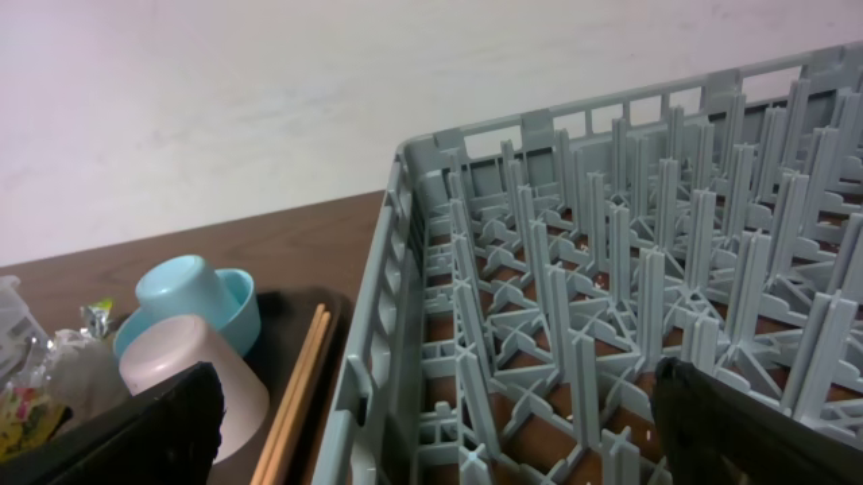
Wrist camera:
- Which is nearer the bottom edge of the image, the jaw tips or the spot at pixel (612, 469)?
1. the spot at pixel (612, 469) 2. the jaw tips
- 1.
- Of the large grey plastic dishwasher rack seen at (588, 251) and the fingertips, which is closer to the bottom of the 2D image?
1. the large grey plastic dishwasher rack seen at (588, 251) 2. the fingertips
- 2.
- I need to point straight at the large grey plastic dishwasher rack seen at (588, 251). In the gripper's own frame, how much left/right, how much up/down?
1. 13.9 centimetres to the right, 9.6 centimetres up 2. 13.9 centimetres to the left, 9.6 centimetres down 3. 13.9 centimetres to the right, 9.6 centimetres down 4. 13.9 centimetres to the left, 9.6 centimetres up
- 3.
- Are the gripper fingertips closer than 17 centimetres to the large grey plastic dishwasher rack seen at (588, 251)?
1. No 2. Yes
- 1.
